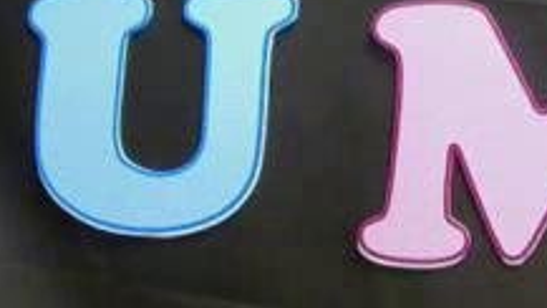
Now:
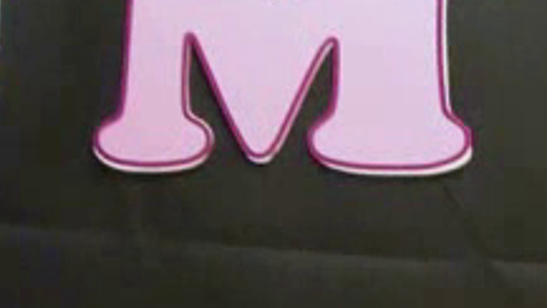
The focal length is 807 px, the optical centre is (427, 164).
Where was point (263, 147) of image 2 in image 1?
[517, 251]
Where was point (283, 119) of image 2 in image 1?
[537, 227]
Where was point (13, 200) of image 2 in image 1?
[266, 282]
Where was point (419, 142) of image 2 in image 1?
out of view
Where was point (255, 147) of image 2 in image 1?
[510, 251]
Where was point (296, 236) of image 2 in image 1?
out of view
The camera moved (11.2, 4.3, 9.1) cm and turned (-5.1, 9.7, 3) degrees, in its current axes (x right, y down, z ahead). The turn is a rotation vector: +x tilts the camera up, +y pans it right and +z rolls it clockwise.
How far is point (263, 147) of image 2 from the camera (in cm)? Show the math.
Match in image 1: (517, 251)
Lens distortion: too large to triangulate
Depth by eye ~ 75.8 cm
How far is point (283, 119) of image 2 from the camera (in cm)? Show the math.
Match in image 1: (537, 227)
Lens distortion: too large to triangulate
Depth by eye ~ 76.1 cm
